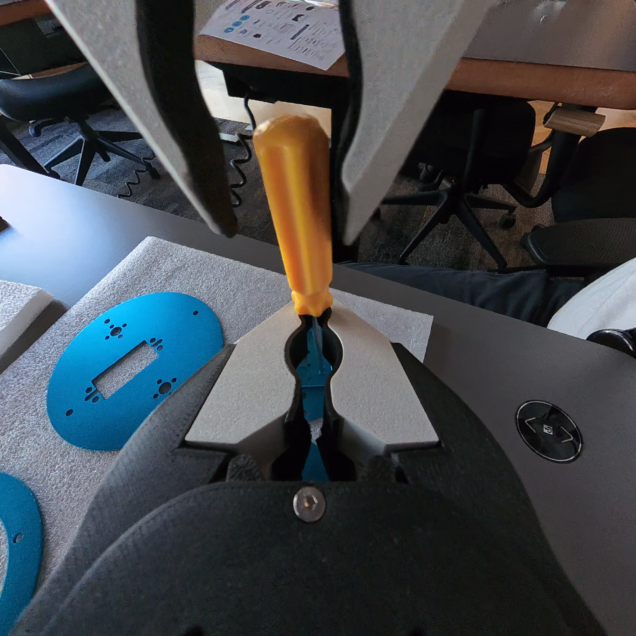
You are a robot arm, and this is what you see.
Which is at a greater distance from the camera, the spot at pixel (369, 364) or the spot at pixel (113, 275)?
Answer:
spot at pixel (113, 275)
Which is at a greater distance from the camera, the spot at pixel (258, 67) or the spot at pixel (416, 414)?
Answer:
spot at pixel (258, 67)
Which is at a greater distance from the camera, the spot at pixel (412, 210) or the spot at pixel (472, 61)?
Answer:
spot at pixel (412, 210)
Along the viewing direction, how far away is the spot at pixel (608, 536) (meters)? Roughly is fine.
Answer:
0.13
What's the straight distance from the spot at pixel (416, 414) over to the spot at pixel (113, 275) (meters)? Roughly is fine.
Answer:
0.28
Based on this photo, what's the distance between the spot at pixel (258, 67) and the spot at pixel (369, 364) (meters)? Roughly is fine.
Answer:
0.55
